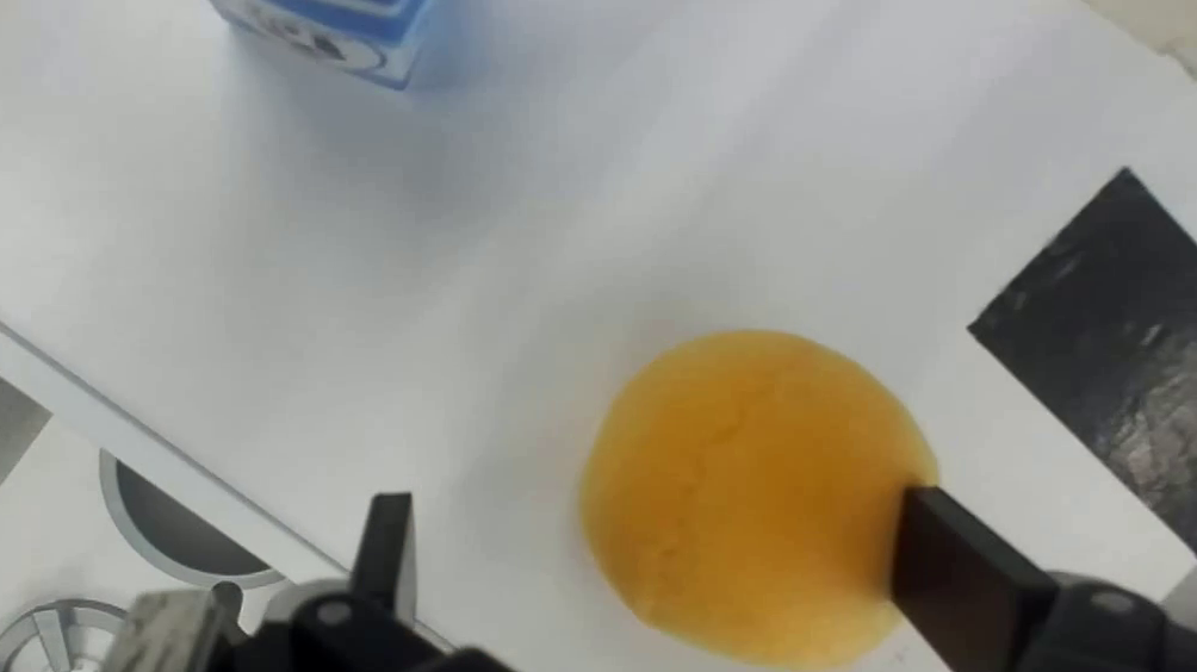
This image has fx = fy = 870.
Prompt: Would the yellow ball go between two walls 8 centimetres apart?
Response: yes

